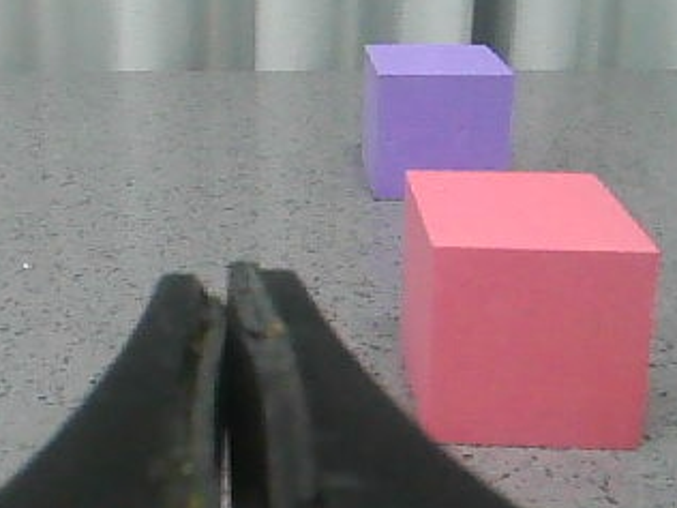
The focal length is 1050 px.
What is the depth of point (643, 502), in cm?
27.3
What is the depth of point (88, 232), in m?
0.45
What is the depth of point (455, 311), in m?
0.29
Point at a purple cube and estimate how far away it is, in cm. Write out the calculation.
Position in the image: (438, 97)
Edges: (365, 122), (510, 122)
Size in pixels = 510 - 365 = 145 px
Actual size ≈ 6.4 cm
Depth = focal length · actual size / size in pixels = 1050 · 6.4 / 145 = 46.3 cm
